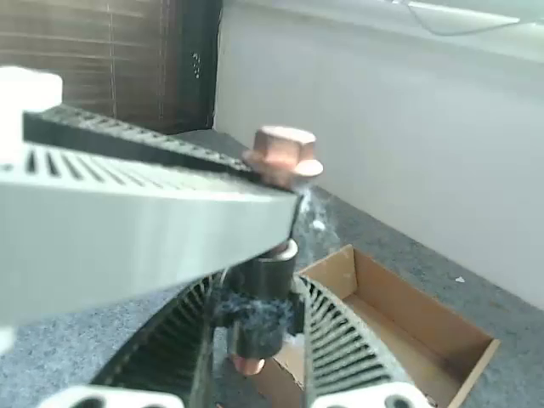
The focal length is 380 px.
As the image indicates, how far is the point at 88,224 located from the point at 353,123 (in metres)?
0.525

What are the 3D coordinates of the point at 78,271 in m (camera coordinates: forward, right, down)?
(0.052, -0.028, 0.009)

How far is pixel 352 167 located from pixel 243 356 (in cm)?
48.2

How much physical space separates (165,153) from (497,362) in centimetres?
37.5

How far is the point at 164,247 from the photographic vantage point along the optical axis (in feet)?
0.200

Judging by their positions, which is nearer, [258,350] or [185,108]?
[258,350]

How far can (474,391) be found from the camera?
1.056 ft

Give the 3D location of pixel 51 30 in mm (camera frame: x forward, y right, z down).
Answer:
(557, -335, -253)

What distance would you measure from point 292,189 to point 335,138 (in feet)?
1.634

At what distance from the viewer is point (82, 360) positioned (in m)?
0.294

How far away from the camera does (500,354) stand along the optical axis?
36.2 cm

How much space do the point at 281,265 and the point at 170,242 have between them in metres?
0.048

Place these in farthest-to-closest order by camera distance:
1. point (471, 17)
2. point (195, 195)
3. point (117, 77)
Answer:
1. point (117, 77)
2. point (471, 17)
3. point (195, 195)

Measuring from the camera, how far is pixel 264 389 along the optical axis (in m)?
0.293

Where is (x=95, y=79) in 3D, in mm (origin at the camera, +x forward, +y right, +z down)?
(620, -300, -201)

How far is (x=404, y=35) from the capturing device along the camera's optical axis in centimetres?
46.4

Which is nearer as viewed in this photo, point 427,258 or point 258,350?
point 258,350

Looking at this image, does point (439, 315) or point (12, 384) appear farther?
point (439, 315)

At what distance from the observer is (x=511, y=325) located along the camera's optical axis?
39.9 cm

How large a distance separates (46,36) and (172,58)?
197 mm

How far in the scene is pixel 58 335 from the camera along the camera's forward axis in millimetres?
310

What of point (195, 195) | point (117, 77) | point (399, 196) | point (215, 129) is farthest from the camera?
point (215, 129)

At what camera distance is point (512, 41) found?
1.255 feet
